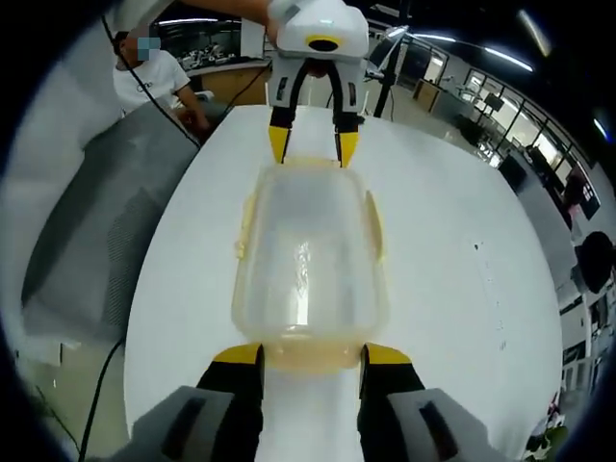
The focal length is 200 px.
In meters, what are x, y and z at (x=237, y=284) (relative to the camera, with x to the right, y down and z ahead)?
(-0.086, 0.047, 0.228)

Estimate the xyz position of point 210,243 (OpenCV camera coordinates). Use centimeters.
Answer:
(-13.6, -0.1, 25.7)

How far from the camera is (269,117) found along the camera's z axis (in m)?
0.468

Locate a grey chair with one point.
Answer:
(87,241)

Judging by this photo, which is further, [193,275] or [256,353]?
[193,275]

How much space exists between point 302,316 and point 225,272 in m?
0.122

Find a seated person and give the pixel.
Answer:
(155, 83)

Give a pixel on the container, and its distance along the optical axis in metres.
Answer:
[309,250], 0.209 metres

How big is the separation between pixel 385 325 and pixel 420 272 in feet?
0.337

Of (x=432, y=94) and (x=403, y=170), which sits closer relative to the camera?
(x=403, y=170)

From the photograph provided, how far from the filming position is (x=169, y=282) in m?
0.220

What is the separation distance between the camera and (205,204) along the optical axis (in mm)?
291

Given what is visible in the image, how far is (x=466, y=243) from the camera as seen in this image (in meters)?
0.315

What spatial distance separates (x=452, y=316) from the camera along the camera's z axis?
237 mm

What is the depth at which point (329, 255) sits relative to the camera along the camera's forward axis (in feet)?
0.682

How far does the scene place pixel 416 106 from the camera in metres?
3.290

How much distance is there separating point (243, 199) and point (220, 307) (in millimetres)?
170

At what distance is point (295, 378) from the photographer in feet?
0.606

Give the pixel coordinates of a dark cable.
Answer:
(251, 82)

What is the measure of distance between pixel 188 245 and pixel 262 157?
0.728 ft

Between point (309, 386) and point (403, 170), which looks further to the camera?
point (403, 170)
